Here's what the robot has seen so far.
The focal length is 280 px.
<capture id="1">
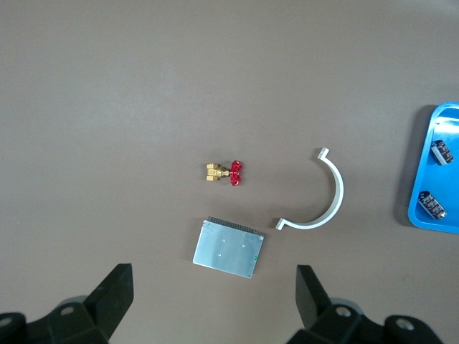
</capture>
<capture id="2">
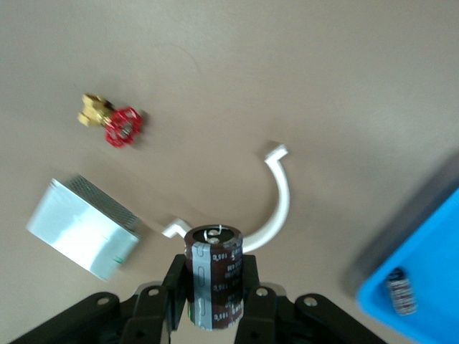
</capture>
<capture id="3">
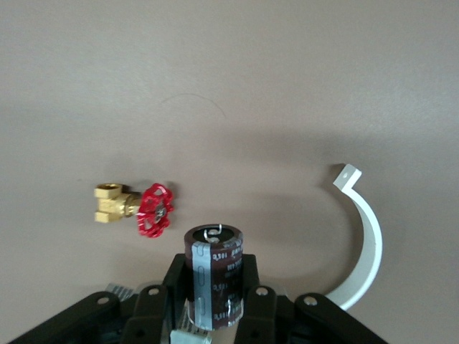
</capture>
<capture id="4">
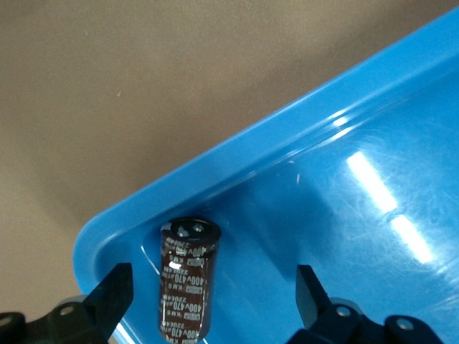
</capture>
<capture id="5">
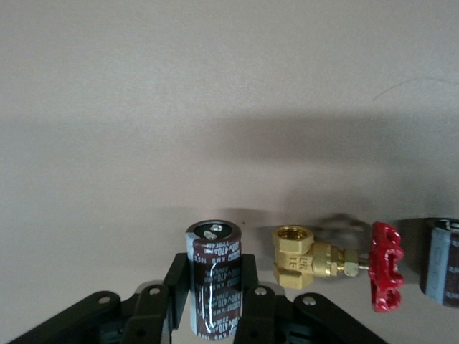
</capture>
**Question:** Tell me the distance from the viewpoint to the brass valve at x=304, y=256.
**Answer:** approx. 0.172 metres

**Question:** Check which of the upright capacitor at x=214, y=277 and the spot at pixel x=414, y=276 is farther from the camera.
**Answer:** the spot at pixel x=414, y=276

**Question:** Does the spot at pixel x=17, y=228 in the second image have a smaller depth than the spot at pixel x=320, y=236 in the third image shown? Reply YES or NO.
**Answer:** NO

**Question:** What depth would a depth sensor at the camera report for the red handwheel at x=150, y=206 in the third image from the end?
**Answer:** approx. 0.248 metres

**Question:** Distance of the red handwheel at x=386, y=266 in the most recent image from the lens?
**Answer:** approx. 0.145 metres

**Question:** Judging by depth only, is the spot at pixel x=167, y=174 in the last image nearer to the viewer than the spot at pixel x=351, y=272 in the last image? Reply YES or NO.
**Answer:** NO

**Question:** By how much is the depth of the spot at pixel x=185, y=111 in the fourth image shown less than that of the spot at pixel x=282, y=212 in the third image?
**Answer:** 0.155 metres

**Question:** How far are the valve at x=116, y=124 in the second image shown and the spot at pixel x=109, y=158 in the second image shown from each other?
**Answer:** approx. 0.080 metres

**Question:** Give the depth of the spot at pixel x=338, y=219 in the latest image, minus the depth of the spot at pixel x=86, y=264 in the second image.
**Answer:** -0.204 metres

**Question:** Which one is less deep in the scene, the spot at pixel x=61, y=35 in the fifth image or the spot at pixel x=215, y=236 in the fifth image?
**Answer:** the spot at pixel x=215, y=236 in the fifth image

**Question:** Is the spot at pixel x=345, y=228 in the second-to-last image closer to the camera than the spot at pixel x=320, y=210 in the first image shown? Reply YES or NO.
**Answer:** YES

